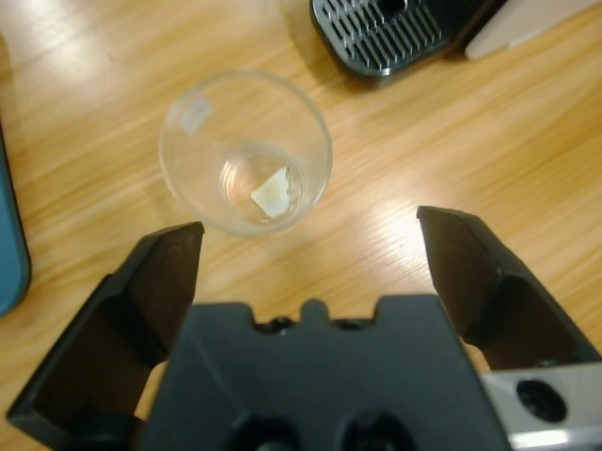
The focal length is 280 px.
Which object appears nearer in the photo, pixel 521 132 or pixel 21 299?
pixel 21 299

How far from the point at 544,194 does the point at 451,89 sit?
4.26 inches

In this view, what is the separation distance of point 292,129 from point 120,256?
14.8cm

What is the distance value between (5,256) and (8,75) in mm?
129

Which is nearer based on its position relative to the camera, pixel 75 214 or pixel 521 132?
pixel 75 214

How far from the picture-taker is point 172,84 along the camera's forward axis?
0.195 meters

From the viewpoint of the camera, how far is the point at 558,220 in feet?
0.701

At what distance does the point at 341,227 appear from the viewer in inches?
7.97

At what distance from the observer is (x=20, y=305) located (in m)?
0.186

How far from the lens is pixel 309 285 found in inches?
7.89

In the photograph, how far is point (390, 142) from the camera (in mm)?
206

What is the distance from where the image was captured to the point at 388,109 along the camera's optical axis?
206 mm

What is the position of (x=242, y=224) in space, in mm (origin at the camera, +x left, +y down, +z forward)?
(45, -14, 194)

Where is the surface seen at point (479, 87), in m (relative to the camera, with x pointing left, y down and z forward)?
(-0.131, -0.119, 0.211)

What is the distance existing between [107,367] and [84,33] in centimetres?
24.4

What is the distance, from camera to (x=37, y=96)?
0.189 m
